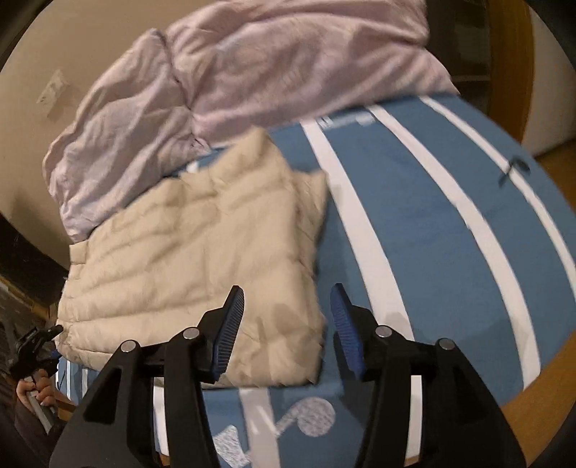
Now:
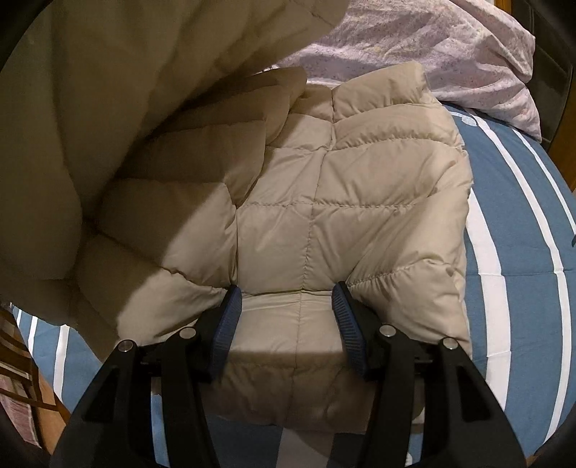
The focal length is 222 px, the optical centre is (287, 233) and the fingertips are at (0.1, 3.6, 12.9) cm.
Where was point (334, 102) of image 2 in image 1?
[212, 180]
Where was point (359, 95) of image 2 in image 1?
[225, 171]
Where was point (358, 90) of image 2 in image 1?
[224, 168]
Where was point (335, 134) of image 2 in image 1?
[216, 207]
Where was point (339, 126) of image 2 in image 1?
[217, 199]
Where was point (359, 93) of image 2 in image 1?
[225, 169]
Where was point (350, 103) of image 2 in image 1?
[221, 178]
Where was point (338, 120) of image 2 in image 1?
[217, 193]
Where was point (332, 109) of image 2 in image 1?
[212, 186]
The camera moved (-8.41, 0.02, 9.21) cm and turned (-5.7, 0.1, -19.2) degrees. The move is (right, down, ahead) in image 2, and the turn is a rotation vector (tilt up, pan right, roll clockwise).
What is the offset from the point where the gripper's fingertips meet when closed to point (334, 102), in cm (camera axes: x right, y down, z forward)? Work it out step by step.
Same point in image 1: (212, 180)
Lens distortion: too large to triangulate
Depth by eye ~ 14.9 cm
Right of the camera ~ 3.7 cm
Down from the camera ~ -10.2 cm
Offset = (right, down, depth) - fingertips = (3.7, -10.2, 14.9) - (0.1, 3.6, 12.9) = (3.6, -13.8, 2.0) cm
Between the fingers? no
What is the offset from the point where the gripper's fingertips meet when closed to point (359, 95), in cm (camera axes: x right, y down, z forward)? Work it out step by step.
Same point in image 1: (225, 171)
Lens distortion: too large to triangulate
Depth by eye ~ 13.6 cm
Right of the camera ~ 5.4 cm
Down from the camera ~ -10.3 cm
Offset = (right, down, depth) - fingertips = (5.4, -10.3, 13.6) - (0.1, 3.6, 12.9) = (5.3, -13.9, 0.7) cm
Between the fingers? no
